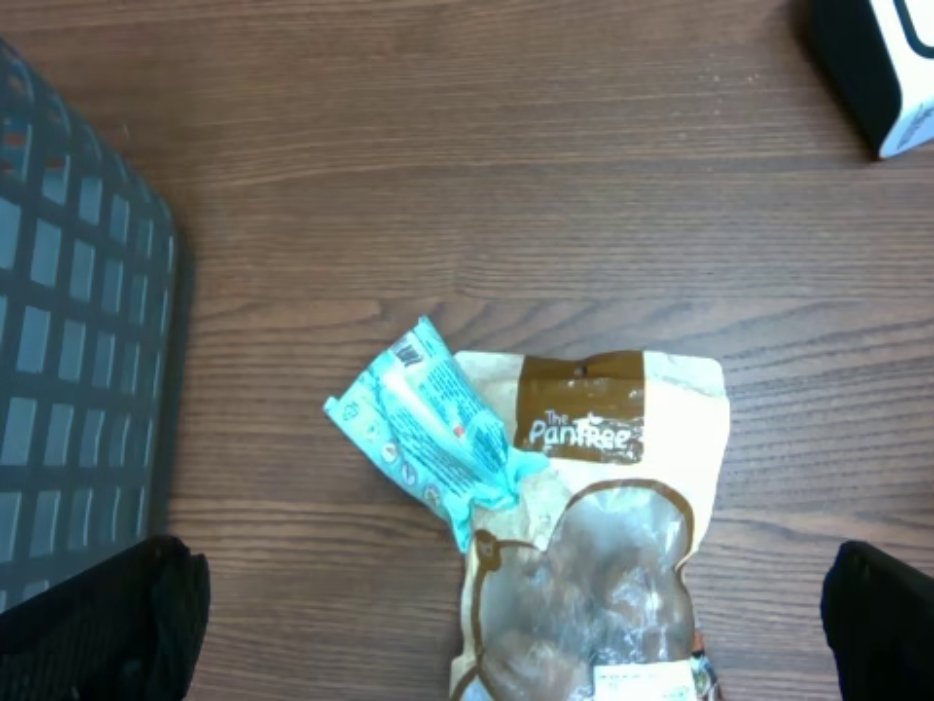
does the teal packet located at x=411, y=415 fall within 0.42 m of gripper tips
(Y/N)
Y

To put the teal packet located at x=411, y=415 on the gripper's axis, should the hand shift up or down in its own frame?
down

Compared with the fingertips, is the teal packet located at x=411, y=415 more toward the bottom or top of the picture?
top

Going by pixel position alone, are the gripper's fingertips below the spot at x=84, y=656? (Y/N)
N

